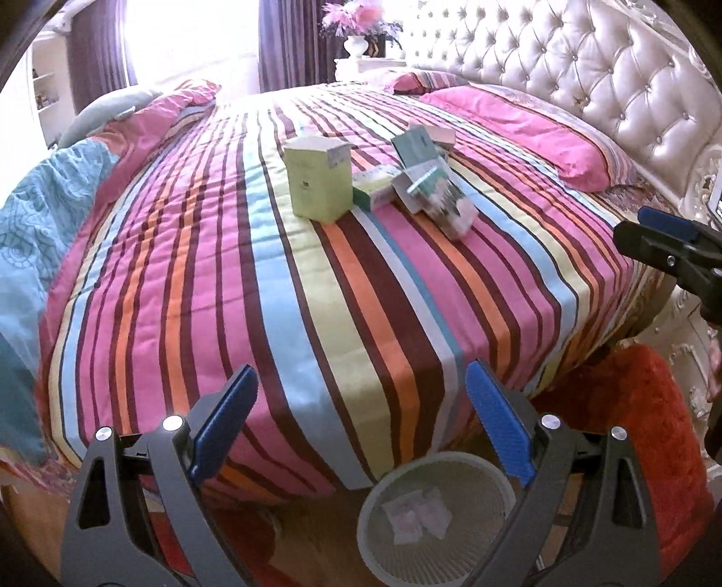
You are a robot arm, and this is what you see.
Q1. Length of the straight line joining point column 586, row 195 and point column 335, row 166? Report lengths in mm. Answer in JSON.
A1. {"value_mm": 494}

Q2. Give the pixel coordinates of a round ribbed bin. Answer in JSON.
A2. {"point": [438, 510]}

